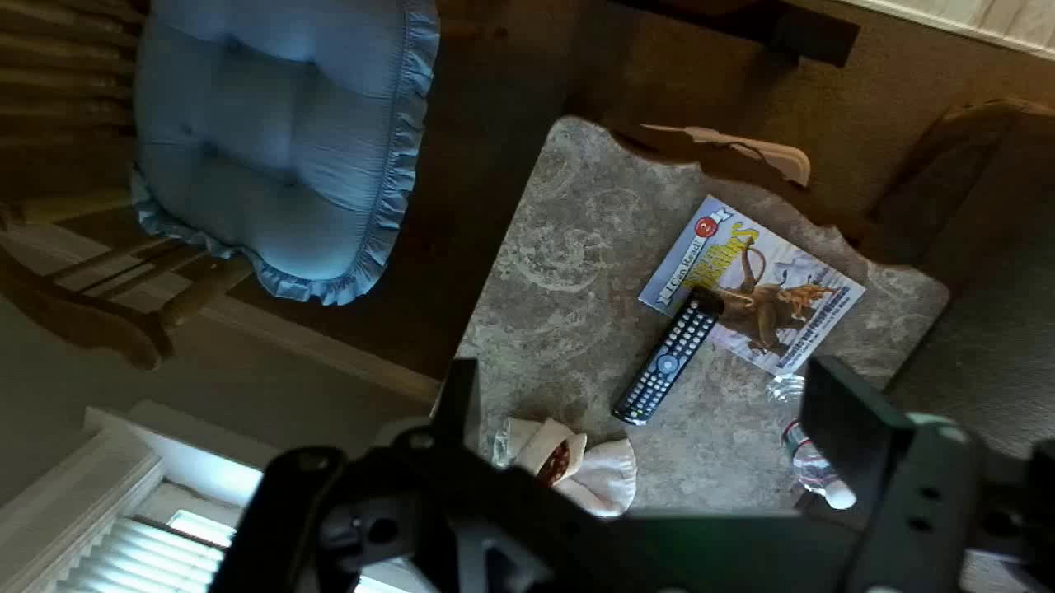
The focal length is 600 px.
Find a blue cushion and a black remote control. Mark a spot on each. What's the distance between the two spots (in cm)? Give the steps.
Blue cushion: at (281, 139), depth: about 86.3 cm
Black remote control: at (667, 361), depth: about 76.0 cm
Difference across the image: about 61.1 cm
Depth difference = 86.3 - 76.0 = 10.3 cm
Straight-line distance = sqrt(difference across the image^2 + depth difference^2) = sqrt(61.1^2 + 10.3^2) = 62.0 cm
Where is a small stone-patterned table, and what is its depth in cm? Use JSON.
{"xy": [536, 287], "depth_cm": 77.0}
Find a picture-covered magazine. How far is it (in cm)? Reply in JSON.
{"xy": [766, 287], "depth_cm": 73.7}
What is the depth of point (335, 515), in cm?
10.3
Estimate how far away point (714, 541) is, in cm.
9.1
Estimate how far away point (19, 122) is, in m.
0.821
